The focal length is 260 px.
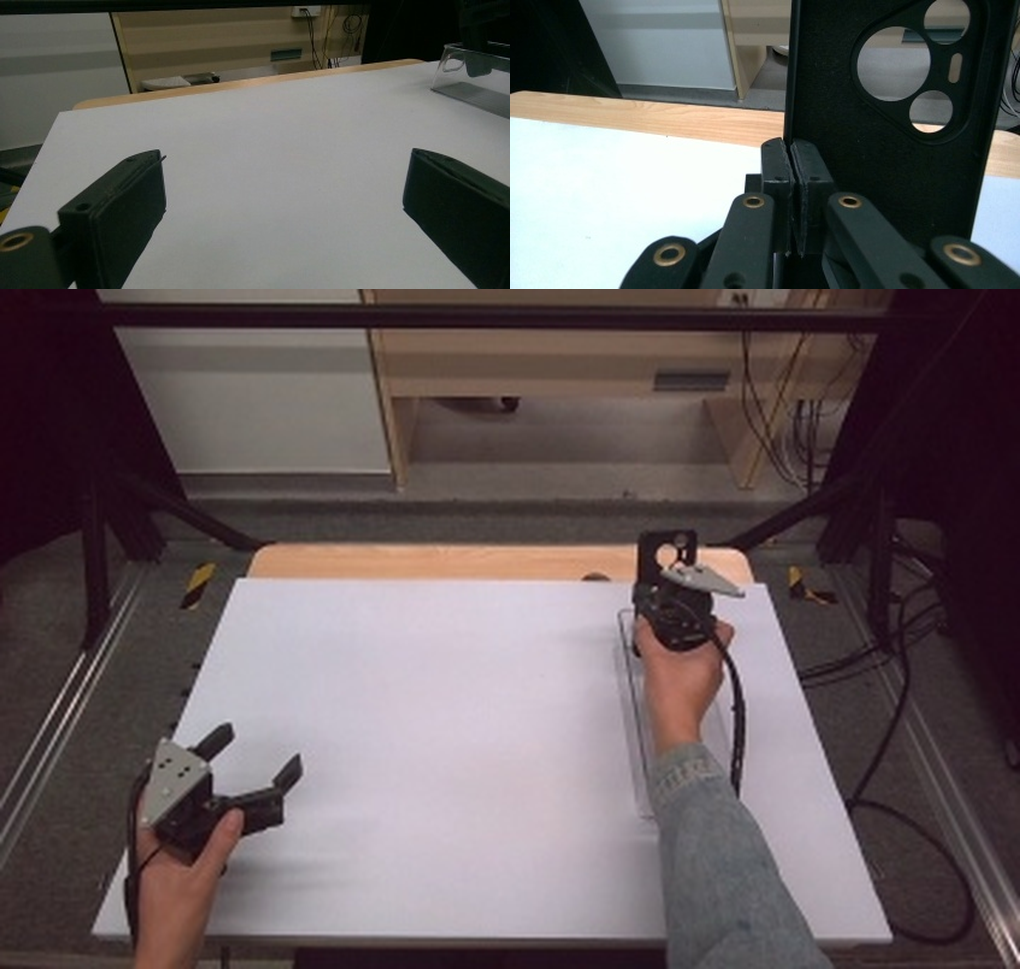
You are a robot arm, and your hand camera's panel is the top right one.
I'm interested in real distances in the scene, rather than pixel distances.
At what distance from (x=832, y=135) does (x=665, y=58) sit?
1.544 metres

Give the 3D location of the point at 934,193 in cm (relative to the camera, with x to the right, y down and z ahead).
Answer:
(7.3, 2.1, 11.1)

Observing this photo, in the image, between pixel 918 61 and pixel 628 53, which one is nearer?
pixel 628 53

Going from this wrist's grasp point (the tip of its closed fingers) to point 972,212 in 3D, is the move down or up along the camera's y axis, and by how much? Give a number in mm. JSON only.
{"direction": "down", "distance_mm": 22}

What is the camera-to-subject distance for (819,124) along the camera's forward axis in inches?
4.30

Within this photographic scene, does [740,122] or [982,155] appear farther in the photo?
[740,122]

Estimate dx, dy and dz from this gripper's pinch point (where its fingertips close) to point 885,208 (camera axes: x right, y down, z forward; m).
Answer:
(0.045, 0.020, 0.003)

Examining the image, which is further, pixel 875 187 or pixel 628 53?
pixel 628 53

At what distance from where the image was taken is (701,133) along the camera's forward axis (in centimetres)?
34.2

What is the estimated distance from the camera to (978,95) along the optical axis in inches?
3.99

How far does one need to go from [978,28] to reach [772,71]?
5.758 feet

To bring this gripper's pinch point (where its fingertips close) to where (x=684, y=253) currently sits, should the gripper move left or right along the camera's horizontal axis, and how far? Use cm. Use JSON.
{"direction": "left", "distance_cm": 2.6}

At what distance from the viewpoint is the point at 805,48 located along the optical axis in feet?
0.351

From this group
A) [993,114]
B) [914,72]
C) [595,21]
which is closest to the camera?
[993,114]

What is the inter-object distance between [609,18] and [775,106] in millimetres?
1003

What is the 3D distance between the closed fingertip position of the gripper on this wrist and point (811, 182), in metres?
0.038

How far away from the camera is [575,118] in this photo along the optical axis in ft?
1.309

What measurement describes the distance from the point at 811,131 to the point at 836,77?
2.5cm

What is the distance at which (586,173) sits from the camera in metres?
0.275

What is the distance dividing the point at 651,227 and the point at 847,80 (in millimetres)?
195

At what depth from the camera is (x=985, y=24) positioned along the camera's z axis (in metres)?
0.098

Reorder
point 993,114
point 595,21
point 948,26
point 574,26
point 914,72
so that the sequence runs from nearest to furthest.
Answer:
point 993,114 < point 948,26 < point 574,26 < point 595,21 < point 914,72

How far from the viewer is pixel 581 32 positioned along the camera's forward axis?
1198mm

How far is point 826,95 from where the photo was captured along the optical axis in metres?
0.108

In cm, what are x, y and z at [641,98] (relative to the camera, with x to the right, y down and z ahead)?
(-79.1, -30.5, 168.6)

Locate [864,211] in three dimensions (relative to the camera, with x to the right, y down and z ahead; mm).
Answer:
(25, 16, 65)

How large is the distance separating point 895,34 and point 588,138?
121.7 cm
